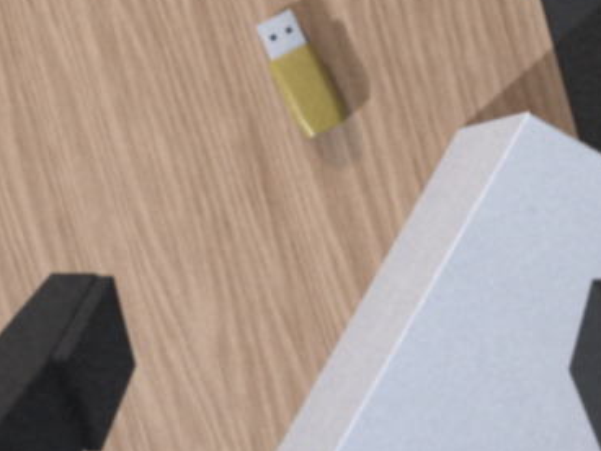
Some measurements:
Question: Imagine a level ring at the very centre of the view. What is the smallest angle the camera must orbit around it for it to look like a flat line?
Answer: Roughly 83 degrees.

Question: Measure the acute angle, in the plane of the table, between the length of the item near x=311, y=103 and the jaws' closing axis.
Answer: Roughly 64 degrees.

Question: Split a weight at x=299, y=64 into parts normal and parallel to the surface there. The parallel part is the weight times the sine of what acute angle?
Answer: Roughly 0 degrees.

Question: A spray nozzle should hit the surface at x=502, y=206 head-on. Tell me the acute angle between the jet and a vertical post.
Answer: Roughly 0 degrees.

